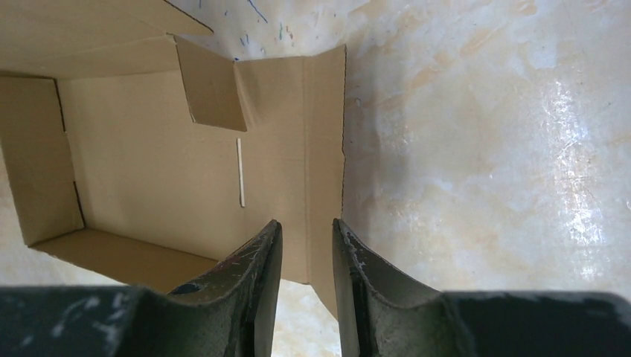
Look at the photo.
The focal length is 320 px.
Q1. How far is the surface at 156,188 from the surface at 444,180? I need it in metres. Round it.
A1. Just about 0.27 m.

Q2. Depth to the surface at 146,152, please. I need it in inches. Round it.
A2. 12 in.

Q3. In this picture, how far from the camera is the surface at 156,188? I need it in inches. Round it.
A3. Around 13 in.

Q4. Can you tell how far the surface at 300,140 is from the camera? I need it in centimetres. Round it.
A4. 24 cm, roughly.

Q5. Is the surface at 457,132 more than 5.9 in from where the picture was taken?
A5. Yes.

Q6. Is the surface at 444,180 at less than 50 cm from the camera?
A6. Yes.

